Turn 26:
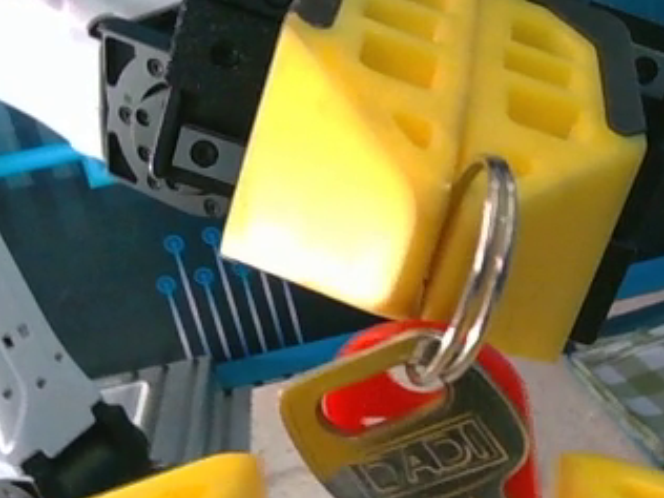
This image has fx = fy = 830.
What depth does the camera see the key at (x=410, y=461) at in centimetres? 10.1 cm
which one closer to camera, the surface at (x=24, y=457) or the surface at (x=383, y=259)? the surface at (x=383, y=259)
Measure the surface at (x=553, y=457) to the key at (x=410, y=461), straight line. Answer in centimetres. 52.8 cm
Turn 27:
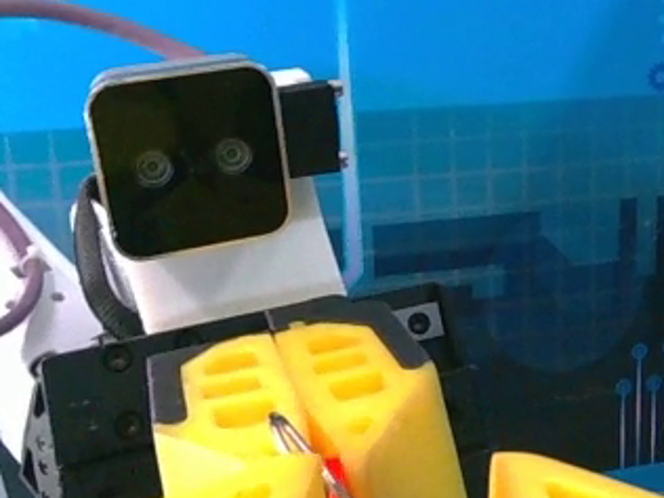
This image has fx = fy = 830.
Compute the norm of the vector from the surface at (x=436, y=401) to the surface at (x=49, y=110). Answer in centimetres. 66.9 cm
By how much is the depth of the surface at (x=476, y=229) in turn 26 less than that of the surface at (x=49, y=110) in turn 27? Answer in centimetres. 65.8 cm
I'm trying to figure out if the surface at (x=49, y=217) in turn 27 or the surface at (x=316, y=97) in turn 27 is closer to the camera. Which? the surface at (x=316, y=97) in turn 27
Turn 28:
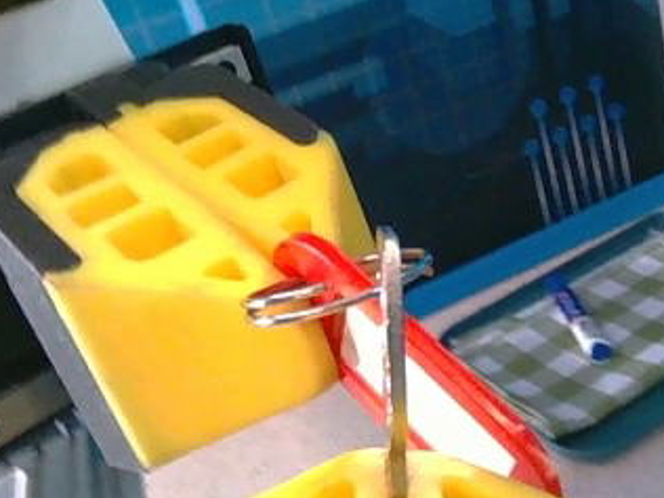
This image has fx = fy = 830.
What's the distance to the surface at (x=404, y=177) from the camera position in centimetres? 82.8 cm
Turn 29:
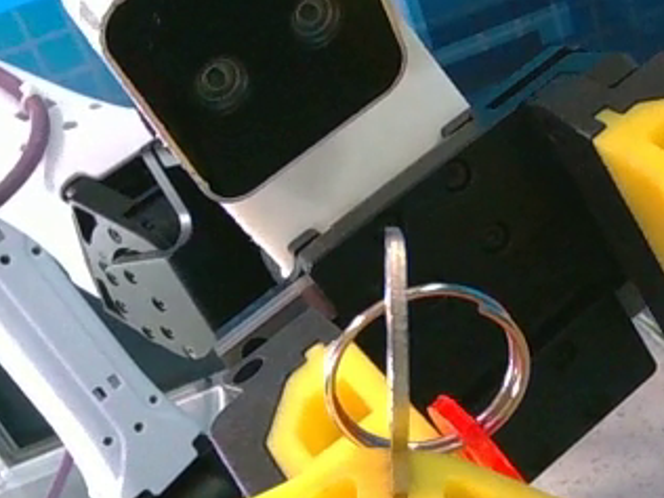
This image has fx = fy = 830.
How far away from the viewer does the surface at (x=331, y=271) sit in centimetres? 15.0 cm
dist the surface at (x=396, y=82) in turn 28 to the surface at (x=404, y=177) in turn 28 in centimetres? 9.7 cm
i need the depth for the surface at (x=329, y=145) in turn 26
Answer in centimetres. 9.3 cm
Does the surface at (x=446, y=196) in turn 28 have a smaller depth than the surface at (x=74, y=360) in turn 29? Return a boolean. false
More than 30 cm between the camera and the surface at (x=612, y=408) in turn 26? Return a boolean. true
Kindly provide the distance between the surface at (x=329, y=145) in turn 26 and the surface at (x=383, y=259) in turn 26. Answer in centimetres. 1.5 cm
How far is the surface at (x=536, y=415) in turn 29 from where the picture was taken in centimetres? 16.4 cm
